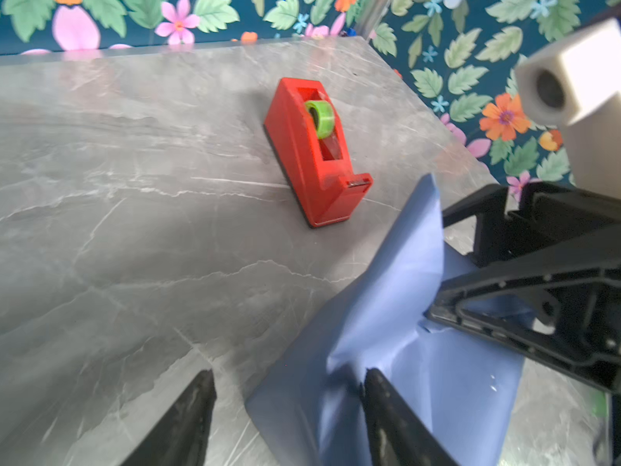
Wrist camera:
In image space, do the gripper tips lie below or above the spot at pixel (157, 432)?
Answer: Above
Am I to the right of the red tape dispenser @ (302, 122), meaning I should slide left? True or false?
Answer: False
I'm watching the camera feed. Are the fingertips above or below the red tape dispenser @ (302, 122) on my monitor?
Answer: Below
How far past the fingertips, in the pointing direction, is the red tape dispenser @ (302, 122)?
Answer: 23.5 centimetres
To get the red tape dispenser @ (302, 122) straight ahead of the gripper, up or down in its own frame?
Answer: Up
